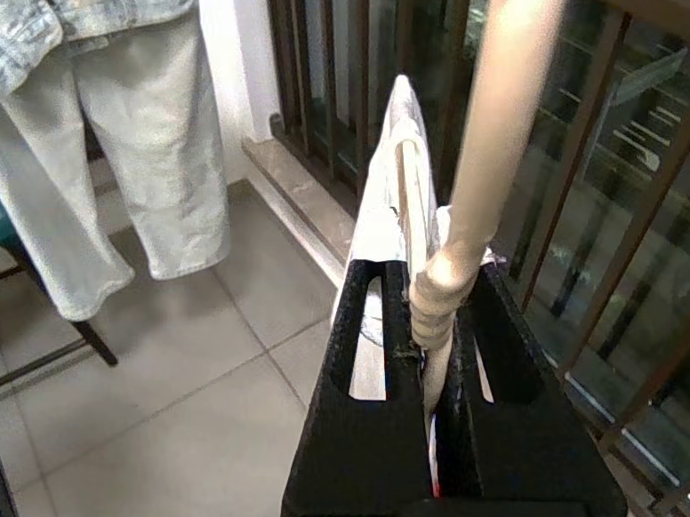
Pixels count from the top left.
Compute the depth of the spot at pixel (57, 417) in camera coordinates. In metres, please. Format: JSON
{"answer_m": 1.50}

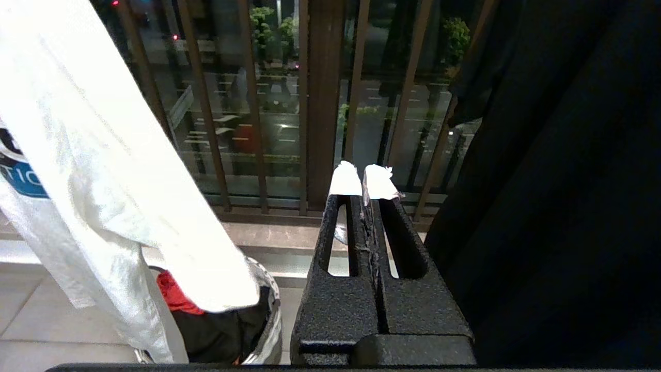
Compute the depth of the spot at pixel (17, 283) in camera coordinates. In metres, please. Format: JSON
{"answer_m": 1.22}

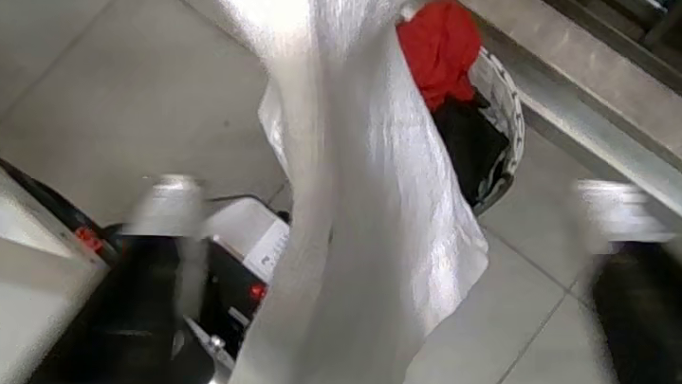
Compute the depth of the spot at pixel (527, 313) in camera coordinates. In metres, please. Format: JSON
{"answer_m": 1.17}

